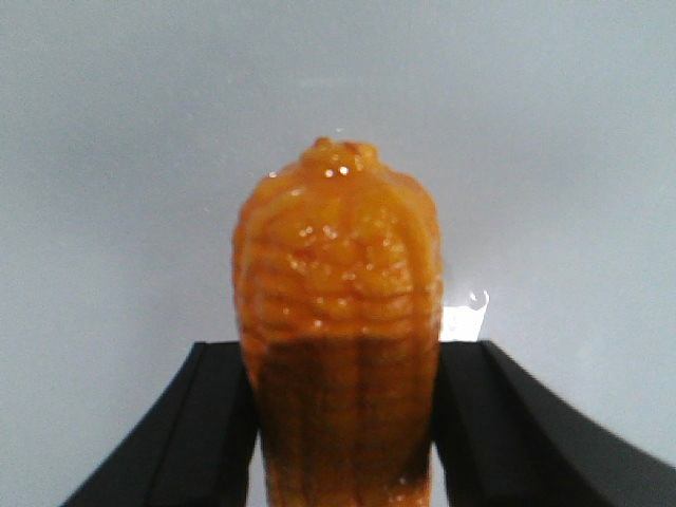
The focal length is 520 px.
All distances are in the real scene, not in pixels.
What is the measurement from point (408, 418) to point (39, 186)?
12.9cm

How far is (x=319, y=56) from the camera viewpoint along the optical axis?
0.145 m

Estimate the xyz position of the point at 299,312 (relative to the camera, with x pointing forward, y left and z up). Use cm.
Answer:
(8.9, 0.6, -1.2)

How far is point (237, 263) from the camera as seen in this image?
0.322 feet

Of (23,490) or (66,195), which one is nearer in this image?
(66,195)

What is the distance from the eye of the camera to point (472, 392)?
9.4 cm

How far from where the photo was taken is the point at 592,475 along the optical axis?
0.225ft

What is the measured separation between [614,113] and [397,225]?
0.304 ft

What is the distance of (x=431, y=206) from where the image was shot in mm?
151

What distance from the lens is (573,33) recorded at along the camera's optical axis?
0.140 m

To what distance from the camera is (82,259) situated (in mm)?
163

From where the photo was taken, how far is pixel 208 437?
8.2 cm

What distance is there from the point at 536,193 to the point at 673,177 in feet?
0.125

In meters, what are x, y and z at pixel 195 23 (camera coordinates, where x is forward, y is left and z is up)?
(0.144, 0.038, 0.060)

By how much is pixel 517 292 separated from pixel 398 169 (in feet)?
0.173

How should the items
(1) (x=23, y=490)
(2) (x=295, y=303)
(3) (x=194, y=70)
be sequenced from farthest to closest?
1. (1) (x=23, y=490)
2. (3) (x=194, y=70)
3. (2) (x=295, y=303)

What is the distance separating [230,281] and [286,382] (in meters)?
0.074

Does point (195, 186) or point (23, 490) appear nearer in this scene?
point (195, 186)

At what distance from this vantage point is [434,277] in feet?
0.313

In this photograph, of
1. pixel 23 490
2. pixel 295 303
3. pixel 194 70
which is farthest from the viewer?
pixel 23 490

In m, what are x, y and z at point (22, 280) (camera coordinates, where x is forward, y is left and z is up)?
(0.166, 0.099, -0.012)

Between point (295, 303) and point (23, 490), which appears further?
point (23, 490)
